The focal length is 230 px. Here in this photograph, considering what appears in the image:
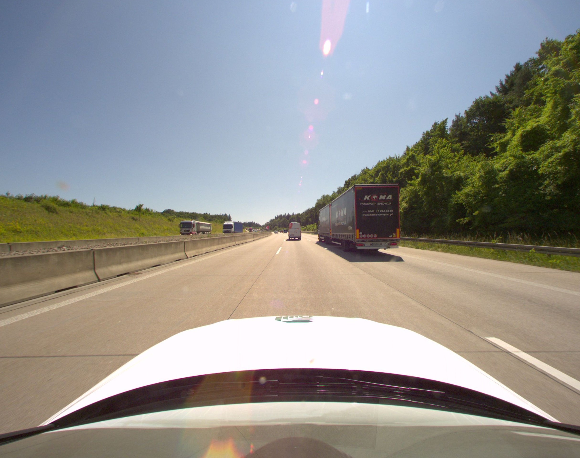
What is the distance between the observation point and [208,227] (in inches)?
2085

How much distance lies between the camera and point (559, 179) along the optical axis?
1128cm

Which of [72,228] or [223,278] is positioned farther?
[72,228]

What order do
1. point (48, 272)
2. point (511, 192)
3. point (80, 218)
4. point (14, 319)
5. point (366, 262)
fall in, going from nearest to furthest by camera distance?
point (14, 319) → point (48, 272) → point (366, 262) → point (511, 192) → point (80, 218)

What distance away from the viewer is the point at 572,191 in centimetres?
1142

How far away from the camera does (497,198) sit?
1414cm

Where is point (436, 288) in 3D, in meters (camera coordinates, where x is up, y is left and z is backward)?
(-1.51, -3.78, -5.95)

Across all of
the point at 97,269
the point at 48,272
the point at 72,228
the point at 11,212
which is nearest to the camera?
the point at 48,272

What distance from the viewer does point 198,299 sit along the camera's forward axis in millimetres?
5263

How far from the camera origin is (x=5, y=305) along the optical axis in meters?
4.88

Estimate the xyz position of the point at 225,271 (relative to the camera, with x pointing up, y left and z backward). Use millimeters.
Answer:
(-1603, 2487, -8881)

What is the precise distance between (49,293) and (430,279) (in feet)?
33.8

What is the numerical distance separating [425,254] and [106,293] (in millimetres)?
15075

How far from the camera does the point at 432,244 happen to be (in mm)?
16782

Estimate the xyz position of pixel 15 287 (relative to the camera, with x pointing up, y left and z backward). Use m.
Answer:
(-1.29, 6.10, -5.16)

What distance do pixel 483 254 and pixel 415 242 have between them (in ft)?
25.6

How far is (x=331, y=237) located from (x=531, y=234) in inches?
494

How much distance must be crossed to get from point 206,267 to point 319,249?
1032cm

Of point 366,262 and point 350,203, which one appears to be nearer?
point 366,262

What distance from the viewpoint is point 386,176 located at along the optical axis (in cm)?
3579

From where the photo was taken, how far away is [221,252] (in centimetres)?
1678

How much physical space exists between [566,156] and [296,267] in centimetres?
1416
